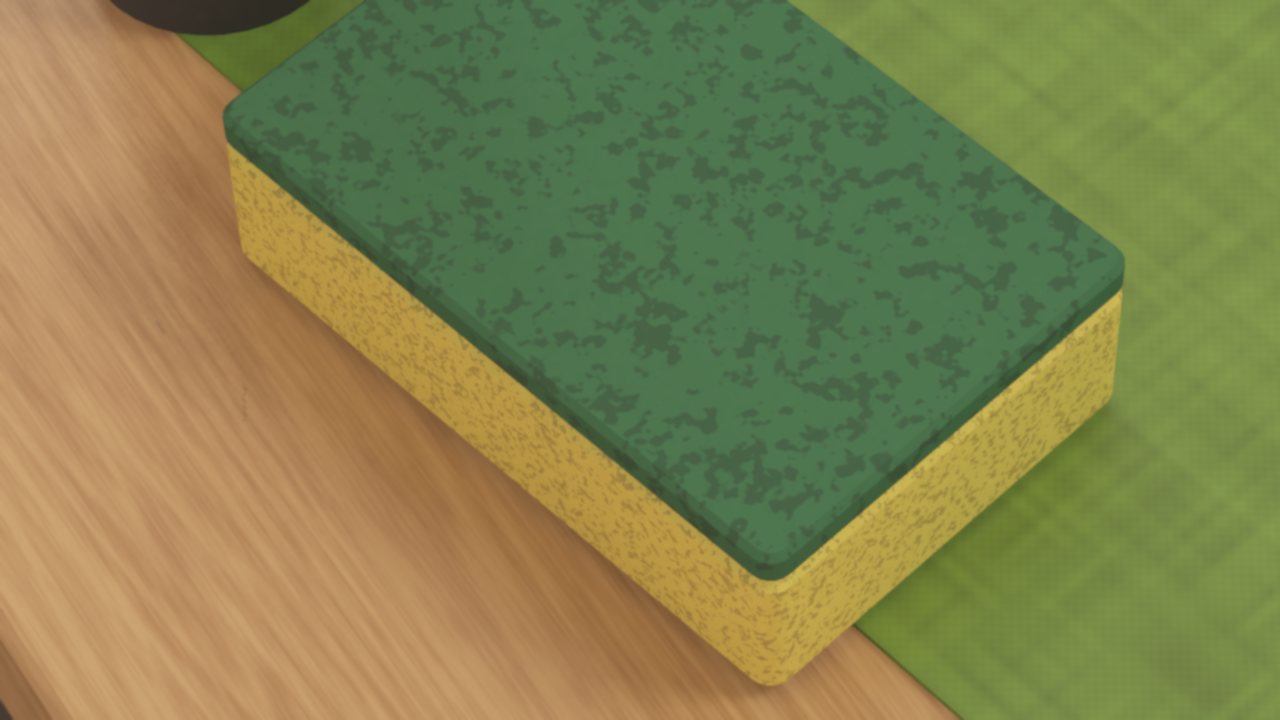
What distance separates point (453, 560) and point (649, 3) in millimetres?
82

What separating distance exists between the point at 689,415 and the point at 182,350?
0.284 feet

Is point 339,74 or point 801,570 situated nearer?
point 801,570

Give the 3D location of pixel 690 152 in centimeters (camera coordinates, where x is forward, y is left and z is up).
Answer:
(65.0, -0.7, 2.8)

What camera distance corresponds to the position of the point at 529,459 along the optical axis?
2.126ft

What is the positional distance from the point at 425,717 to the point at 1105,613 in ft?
0.303

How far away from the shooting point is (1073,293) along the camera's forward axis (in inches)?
25.01

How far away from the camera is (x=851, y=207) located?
2.114 ft

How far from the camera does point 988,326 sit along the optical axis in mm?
632

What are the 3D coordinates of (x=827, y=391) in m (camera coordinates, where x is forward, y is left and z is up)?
(0.627, -0.024, -0.004)

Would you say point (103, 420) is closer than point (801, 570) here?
No

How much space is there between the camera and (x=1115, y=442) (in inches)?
26.00

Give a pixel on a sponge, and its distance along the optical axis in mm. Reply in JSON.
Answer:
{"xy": [684, 286], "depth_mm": 637}

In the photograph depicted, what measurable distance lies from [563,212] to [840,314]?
41 millimetres

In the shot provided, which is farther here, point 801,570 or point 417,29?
point 417,29

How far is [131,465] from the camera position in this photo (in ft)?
2.175

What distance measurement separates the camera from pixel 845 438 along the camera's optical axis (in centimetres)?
62.2

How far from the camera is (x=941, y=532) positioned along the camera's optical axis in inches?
25.42
